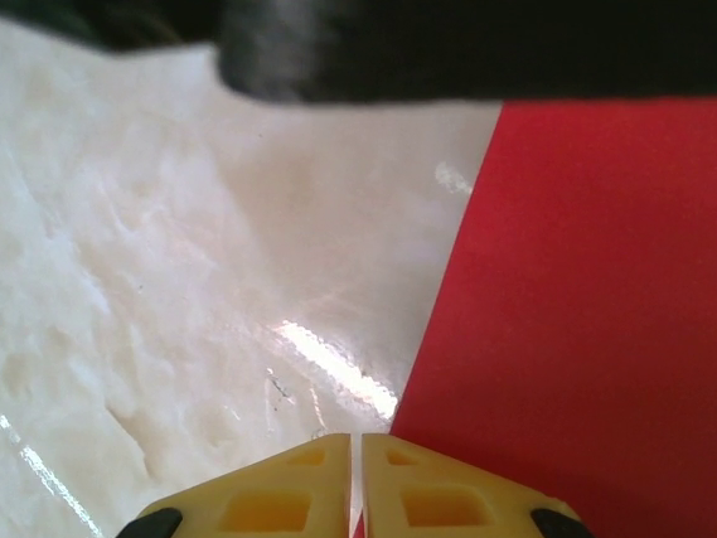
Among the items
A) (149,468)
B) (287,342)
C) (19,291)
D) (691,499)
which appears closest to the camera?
(691,499)

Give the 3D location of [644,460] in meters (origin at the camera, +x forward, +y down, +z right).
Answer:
(0.071, 0.028, 0.042)

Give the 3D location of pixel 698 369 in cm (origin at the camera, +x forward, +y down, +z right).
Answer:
(6.8, 1.4, 4.7)

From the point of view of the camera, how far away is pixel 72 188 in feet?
0.48

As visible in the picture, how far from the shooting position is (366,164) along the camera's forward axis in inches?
4.07

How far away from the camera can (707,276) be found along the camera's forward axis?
6.7cm

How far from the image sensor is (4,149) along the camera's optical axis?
0.538ft

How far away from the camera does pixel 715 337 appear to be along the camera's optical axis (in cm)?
6.7

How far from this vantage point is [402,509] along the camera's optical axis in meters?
0.06

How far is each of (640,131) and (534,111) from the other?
16 mm

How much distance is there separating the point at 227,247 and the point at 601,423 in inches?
3.46

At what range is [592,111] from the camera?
73 mm

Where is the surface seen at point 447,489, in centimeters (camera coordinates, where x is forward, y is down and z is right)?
(7.0, 3.1, 1.3)

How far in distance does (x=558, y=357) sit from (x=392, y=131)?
0.05 metres

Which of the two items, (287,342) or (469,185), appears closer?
(469,185)

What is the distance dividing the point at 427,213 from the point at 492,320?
26mm

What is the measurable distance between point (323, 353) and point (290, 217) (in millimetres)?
31

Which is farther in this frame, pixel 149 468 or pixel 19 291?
pixel 19 291

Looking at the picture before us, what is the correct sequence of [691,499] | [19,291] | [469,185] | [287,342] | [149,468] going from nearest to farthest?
[691,499]
[469,185]
[287,342]
[149,468]
[19,291]

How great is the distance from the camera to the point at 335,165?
0.350 ft

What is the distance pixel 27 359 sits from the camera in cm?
16.1

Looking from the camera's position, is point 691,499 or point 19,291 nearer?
point 691,499
